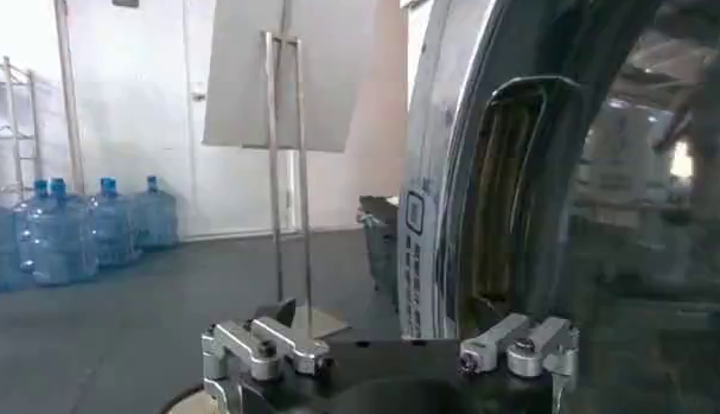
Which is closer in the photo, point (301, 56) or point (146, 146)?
point (301, 56)

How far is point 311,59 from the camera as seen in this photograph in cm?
142.9

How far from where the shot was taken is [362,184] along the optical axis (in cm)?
391.6

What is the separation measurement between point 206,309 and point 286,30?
48.30 inches

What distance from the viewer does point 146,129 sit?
325.8 centimetres

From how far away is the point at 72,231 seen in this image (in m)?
2.306

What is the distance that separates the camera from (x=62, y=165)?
9.695 feet

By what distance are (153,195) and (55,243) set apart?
103.4 centimetres

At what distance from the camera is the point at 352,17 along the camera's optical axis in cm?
143.8

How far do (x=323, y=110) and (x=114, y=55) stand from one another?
8.241ft

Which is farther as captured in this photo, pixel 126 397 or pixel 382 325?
pixel 382 325

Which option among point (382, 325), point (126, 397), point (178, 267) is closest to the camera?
point (126, 397)

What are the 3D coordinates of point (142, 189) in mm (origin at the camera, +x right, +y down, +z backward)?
(-1810, -147, -3289)

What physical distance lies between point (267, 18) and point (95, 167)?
101.37 inches

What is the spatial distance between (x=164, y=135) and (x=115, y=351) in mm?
2403

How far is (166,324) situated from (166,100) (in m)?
2.343

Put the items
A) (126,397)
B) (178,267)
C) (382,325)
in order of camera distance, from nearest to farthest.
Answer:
(126,397) < (382,325) < (178,267)

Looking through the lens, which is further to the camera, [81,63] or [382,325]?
[81,63]

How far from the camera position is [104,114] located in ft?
10.231

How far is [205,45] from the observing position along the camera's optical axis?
336.4 centimetres

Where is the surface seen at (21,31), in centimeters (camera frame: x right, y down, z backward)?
(-236.4, -122.5, -278.3)

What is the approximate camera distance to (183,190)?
3.427 metres

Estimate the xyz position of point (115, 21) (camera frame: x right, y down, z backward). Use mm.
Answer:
(-1903, -1438, -3080)
